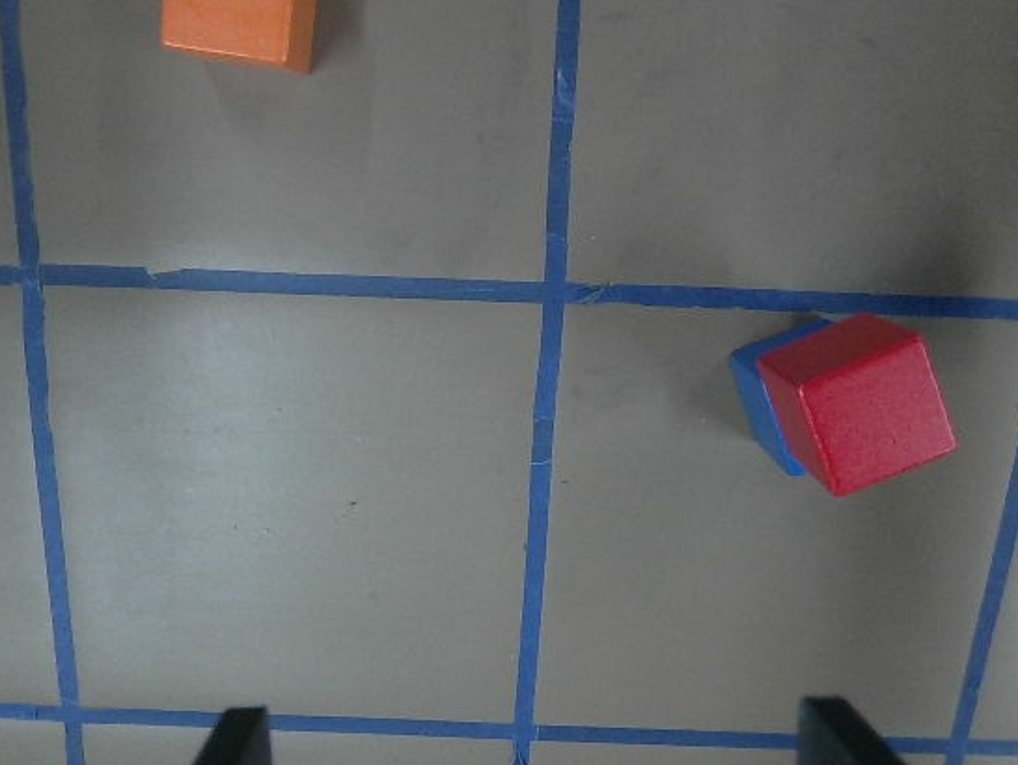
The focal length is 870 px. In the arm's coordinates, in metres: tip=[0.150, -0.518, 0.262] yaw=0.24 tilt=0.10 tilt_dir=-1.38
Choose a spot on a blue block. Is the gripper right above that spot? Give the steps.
Blue block: pixel (744, 362)
Spot straight below the gripper: (495, 416)
Gap right in the picture ≈ 0.113 m
Gap up in the picture ≈ 0.028 m
Picture right, in the arm's axes = (cos(yaw), sin(yaw)) = (cos(0.24), sin(0.24)) = (0.971, 0.238)
Picture up, in the arm's axes = (-sin(yaw), cos(yaw)) = (-0.238, 0.971)
Move = gap right · picture right + gap up · picture up = 0.113 · (0.971, 0.238) + 0.028 · (-0.238, 0.971) = (0.103, 0.054) m
Target = tip + move = (0.150, -0.518) + (0.103, 0.054) = (0.253, -0.464) m
Distance to move = √(0.103² + 0.054²) = 0.116 m
Lined up (within 0.02 m)? 0.116 ≥ 0.02, so no
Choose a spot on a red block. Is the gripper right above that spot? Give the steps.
Red block: pixel (856, 394)
Spot straight below the gripper: (495, 416)
Gap right in the picture ≈ 0.130 m
Gap up in the picture ≈ 0.027 m
Picture right, in the arm's axes = (cos(yaw), sin(yaw)) = (cos(0.24), sin(0.24)) = (0.971, 0.238)
Picture up, in the arm's axes = (-sin(yaw), cos(yaw)) = (-0.238, 0.971)
Move = gap right · picture right + gap up · picture up = 0.130 · (0.971, 0.238) + 0.027 · (-0.238, 0.971) = (0.120, 0.057) m
Target = tip + move = (0.150, -0.518) + (0.120, 0.057) = (0.270, -0.461) m
Distance to move = √(0.120² + 0.057²) = 0.133 m
Lined up (within 0.02 m)? 0.133 ≥ 0.02, so no
